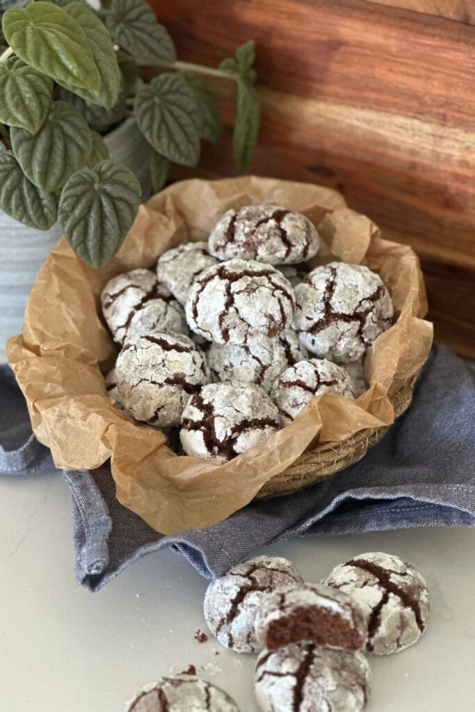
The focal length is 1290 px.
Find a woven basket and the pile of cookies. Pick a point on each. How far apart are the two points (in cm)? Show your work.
Woven basket: pixel (332, 454), depth ≈ 58.4 cm
Pile of cookies: pixel (240, 332), depth ≈ 60.5 cm
Offset across the image ≈ 7.0 cm
Depth offset = 60.5 − 58.4 = 2.1 cm
Total distance = √(offset across the image² + depth offset²) = √(7.0² + 2.1²) = 7.3 cm
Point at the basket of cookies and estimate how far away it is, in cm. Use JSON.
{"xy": [224, 348], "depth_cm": 63.0}
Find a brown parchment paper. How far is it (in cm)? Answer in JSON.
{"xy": [90, 353], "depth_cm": 63.6}
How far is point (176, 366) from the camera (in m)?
0.606
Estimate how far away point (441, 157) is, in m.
0.671
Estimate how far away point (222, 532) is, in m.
0.569
